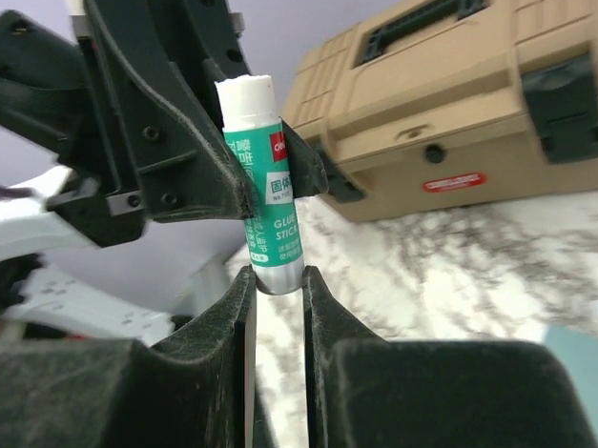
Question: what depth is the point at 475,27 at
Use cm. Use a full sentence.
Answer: As far as I can tell, the point at 475,27 is 36.0 cm from the camera.

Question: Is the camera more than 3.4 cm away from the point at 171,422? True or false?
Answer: true

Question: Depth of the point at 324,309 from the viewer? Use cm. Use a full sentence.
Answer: Seen from the camera, the point at 324,309 lies at a depth of 9.8 cm.

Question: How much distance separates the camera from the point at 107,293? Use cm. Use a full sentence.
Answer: The z-distance from the camera to the point at 107,293 is 83.5 cm.

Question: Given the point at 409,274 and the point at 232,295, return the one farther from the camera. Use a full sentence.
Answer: Ranking the point at 409,274 and the point at 232,295 by depth, the farther comes out as the point at 409,274.

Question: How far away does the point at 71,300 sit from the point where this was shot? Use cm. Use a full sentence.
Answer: From where the picture was taken, the point at 71,300 is about 47.4 cm away.

